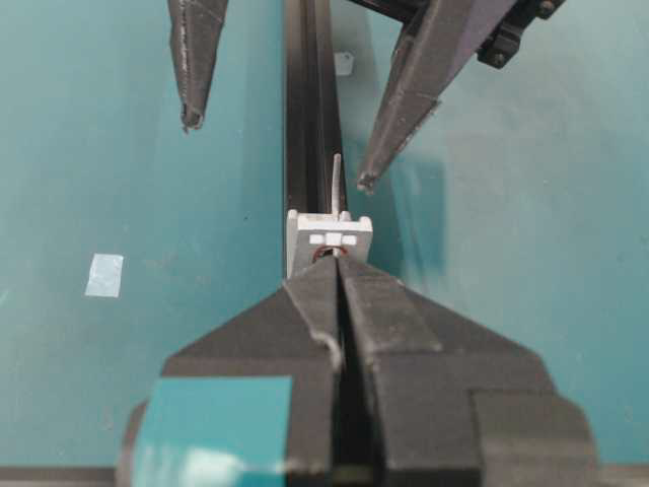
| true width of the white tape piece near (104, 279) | 1 centimetre |
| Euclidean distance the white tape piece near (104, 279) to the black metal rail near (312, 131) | 9 centimetres |
